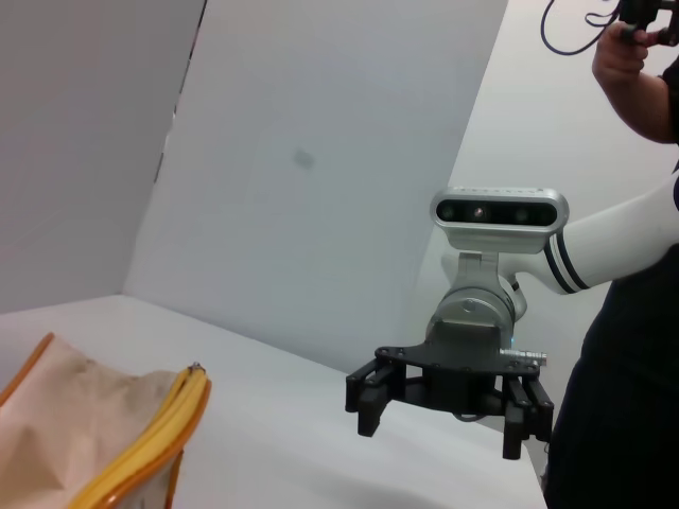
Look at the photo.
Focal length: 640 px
Please compute the straight-line distance between point (79,297) and point (353,451). Measure in cm. Reply in plain English. The straight-line distance between point (79,297) and point (353,451) is 43.3 centimeters.
For this image, determine the depth of point (353,451). Measure in cm. Reply in plain English. In camera coordinates, point (353,451) has a depth of 61.7 centimeters.
Point (216,484) further away than point (79,297)? (Y/N) N.
Between point (343,134) and point (216,484), what's the distance? Measure in cm. Reply in plain English. The distance separating point (343,134) and point (216,484) is roughly 54.7 centimeters.
Depth estimate for point (441,422), please. Measure in cm. Reply in plain English. The z-distance from the camera to point (441,422) is 80.3 centimeters.
Is point (210,239) less than 200 centimeters out from the lens? (Y/N) Y.
how far away is point (343,134) from the camera in this shot
Measure in cm. Reply in plain English. Seen from the camera, point (343,134) lies at a depth of 89.4 centimeters.
